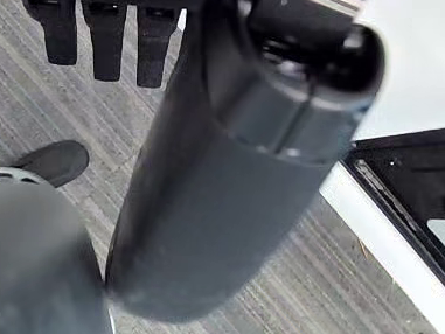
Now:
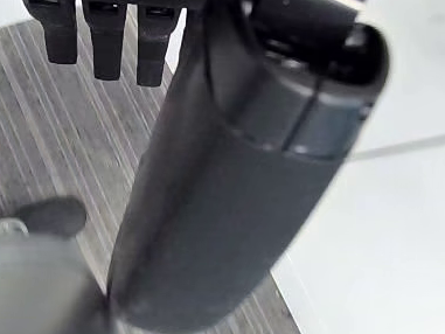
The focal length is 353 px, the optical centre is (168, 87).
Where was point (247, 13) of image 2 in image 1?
on the gripper
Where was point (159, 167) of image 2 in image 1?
on the gripper
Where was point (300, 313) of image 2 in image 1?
hidden
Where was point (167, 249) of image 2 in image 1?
on the gripper
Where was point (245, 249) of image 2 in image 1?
on the gripper
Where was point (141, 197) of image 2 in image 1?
on the gripper
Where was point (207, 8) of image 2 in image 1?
on the gripper
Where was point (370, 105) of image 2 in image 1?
on the gripper
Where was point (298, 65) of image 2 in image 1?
on the gripper
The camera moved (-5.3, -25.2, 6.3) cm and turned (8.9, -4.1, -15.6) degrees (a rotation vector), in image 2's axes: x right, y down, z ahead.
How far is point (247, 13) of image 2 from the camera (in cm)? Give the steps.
Same point in image 1: it moves with the camera, so can't triangulate
Estimated depth ≈ 5.4 cm
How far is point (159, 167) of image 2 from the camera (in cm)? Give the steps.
Same point in image 1: it moves with the camera, so can't triangulate
Estimated depth ≈ 6.8 cm
